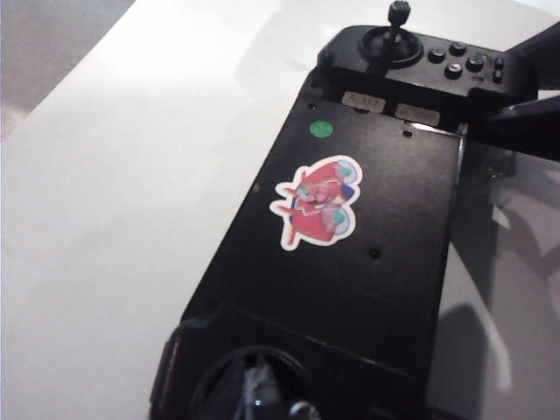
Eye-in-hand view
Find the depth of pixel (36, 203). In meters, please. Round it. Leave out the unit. 0.18
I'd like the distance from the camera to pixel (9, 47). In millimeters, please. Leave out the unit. 1220
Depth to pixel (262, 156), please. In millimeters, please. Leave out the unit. 204
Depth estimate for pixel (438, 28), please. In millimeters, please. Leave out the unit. 284
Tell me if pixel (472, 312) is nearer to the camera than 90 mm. No
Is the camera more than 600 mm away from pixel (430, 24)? No
